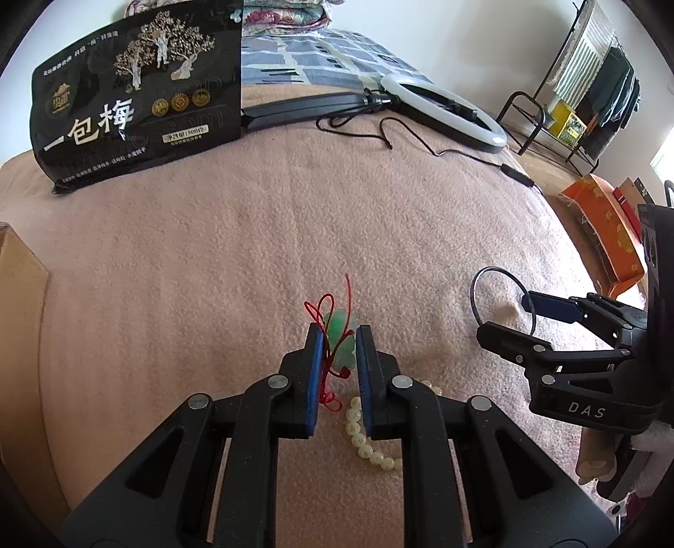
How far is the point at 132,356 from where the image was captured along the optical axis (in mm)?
109

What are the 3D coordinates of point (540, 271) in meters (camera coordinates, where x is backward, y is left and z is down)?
(-0.219, -0.219, 0.007)

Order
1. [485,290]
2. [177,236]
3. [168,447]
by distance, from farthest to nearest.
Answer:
1. [485,290]
2. [177,236]
3. [168,447]

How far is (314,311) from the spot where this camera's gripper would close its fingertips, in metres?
0.024

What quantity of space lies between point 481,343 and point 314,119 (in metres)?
0.278

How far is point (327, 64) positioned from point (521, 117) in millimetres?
1945

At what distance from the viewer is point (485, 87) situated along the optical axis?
4.346ft

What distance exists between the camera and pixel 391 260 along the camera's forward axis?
0.182 metres

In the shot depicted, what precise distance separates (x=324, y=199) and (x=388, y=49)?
1.507m

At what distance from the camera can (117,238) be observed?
0.143 m

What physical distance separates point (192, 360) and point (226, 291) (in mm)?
46

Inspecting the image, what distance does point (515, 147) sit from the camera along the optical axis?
4.320 ft

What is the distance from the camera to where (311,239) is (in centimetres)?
17.8

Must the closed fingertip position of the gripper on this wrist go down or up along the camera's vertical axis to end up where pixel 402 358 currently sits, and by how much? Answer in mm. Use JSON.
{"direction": "down", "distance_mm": 21}

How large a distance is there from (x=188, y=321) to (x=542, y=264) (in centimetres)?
33.3

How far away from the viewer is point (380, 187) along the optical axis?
224mm

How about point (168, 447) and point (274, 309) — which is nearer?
point (168, 447)

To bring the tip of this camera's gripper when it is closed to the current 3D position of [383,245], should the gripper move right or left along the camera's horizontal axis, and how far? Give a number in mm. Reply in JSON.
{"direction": "right", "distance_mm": 34}

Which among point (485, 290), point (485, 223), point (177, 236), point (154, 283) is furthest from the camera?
point (485, 223)

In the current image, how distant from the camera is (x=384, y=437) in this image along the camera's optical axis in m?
0.065

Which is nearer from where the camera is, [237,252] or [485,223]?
[237,252]

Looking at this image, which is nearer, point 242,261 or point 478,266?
point 242,261

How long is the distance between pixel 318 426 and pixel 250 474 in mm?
85

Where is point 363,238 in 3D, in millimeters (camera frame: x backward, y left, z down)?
(-188, -19, -19)

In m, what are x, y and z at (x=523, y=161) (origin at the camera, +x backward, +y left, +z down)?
(-1.240, -1.179, -0.659)

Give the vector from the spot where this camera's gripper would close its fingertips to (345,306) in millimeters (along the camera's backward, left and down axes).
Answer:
(-27, -5, -10)

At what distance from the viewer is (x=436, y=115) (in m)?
0.306
